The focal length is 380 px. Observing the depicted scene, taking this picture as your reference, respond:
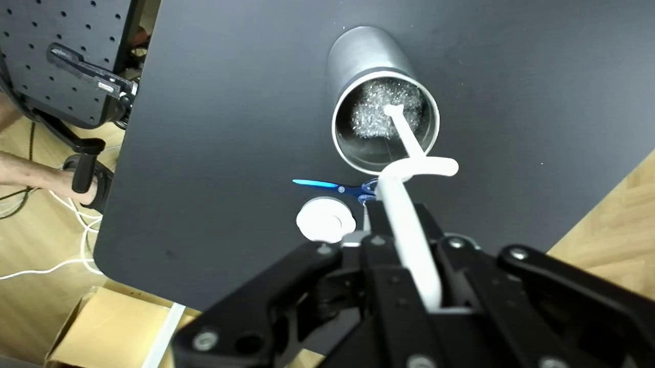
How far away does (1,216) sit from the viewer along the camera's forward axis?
5.092 feet

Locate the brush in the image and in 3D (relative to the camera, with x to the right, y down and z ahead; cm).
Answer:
(400, 207), at (2.9, 0.9, 15.2)

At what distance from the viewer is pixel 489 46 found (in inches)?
18.95

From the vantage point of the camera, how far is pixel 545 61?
1.611 feet

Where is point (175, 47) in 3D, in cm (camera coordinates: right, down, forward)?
(-19.9, -18.0, 48.6)

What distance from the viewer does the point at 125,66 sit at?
516 mm

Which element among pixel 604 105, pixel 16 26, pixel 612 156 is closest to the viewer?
pixel 16 26

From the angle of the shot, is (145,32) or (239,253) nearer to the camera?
(145,32)

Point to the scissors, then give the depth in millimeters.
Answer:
[341, 189], 582 millimeters

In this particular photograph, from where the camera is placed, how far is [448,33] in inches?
18.69

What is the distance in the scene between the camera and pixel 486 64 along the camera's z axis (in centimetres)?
49.3

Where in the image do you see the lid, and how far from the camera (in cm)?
[325, 220], 59.6 cm

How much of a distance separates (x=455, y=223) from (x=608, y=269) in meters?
1.542

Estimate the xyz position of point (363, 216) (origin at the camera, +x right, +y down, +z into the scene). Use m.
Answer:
(0.055, 0.051, 0.612)

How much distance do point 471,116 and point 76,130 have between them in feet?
1.933

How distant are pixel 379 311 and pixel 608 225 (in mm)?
1902

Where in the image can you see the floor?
[619,245]

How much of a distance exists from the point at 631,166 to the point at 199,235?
68.6 cm

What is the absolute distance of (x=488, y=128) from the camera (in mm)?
536

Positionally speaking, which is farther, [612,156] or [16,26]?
[612,156]

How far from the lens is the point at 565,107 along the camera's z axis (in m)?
0.521
